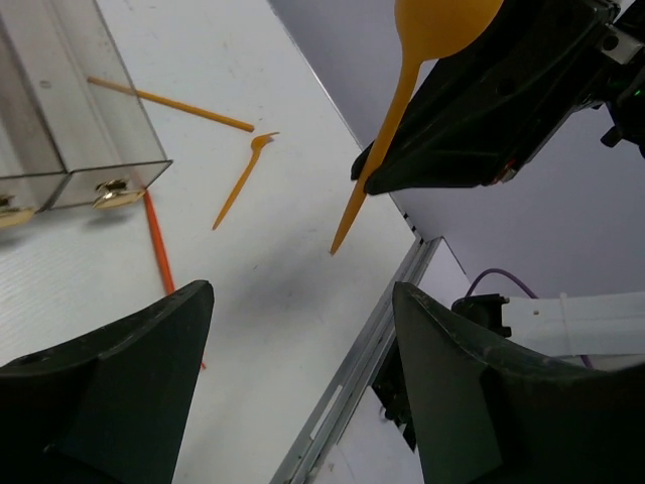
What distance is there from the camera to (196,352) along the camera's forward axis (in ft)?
0.43

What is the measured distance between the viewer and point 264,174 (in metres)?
0.49

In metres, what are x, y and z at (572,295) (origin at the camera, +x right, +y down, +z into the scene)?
(0.476, 0.092, 0.723)

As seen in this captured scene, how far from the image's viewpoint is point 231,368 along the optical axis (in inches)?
14.40

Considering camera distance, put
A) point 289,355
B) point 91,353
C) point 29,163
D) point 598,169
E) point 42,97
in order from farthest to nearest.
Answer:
point 598,169, point 289,355, point 42,97, point 29,163, point 91,353

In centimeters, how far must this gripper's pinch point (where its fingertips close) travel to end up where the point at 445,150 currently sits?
11.4

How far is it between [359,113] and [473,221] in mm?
295

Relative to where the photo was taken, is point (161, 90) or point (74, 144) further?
point (161, 90)

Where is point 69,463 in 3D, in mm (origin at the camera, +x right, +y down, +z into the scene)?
(-43, 38, 69)

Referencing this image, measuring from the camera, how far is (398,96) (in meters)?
0.17

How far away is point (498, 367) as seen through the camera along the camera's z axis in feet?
0.23

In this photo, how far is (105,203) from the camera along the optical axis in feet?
0.99

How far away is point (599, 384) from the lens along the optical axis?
42 mm

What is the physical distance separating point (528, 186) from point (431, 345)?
675mm

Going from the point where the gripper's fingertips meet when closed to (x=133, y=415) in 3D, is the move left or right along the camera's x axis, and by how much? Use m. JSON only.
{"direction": "left", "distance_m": 0.035}

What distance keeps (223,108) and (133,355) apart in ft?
1.44

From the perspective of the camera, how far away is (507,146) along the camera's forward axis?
0.696 feet

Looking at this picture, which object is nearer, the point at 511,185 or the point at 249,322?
the point at 249,322

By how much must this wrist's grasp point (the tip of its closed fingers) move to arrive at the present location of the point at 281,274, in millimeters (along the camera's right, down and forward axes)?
(-33, 16, 302)

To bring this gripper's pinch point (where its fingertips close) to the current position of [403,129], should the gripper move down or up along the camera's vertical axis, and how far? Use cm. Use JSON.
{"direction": "up", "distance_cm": 7.5}

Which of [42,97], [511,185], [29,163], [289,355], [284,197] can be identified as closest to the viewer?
[29,163]

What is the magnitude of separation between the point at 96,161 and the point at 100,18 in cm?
11.7

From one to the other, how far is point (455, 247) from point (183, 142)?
570 mm

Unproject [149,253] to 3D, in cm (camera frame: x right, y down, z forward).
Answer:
(-14.6, 0.7, 34.8)

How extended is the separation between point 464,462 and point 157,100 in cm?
43.0

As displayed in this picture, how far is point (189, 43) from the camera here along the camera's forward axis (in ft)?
1.56
